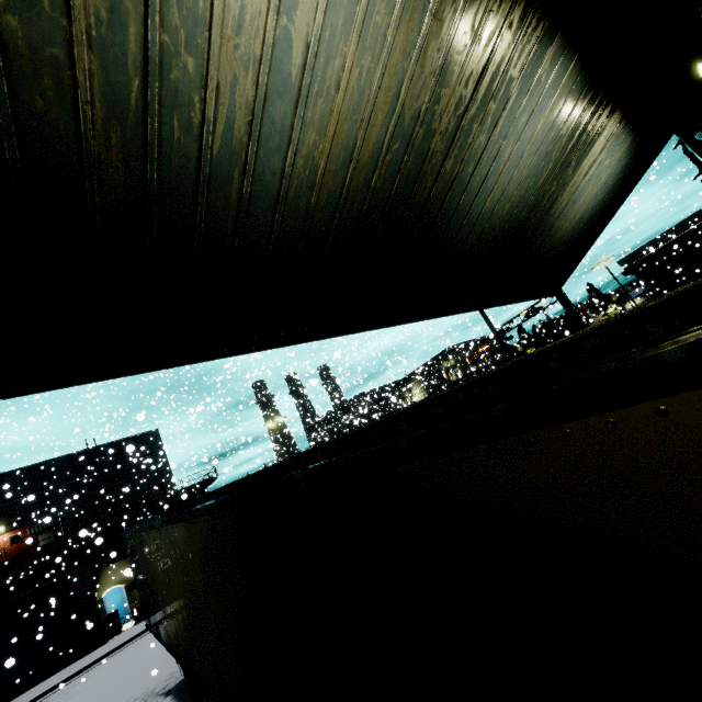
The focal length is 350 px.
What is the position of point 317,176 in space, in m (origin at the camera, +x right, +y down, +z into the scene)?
(-0.42, -2.20, 4.41)

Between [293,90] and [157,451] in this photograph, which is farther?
[157,451]

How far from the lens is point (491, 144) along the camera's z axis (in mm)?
6156

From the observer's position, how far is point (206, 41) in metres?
2.97

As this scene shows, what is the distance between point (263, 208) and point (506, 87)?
4440mm

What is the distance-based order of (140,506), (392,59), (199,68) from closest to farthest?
(199,68) → (392,59) → (140,506)

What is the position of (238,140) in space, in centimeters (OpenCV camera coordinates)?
(-115, -215, 360)

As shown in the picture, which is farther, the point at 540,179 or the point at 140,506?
the point at 140,506

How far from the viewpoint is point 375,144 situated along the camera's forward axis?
466 centimetres

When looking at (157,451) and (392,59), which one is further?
(157,451)

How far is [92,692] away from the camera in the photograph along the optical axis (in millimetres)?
13750

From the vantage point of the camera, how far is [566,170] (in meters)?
8.55

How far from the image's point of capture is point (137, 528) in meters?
8.13

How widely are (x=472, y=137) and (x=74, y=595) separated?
105 feet

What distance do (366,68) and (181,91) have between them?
6.88ft

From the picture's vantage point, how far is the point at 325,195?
4660mm

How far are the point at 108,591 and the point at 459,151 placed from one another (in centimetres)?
3761

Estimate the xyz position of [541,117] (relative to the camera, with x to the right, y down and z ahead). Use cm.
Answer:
(357, -437, 659)

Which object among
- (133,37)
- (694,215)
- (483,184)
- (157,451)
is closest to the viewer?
(133,37)

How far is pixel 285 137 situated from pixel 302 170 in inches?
16.7

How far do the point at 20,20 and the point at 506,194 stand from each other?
764cm

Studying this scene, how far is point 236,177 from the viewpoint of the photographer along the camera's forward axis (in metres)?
3.80

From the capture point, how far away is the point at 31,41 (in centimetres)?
240
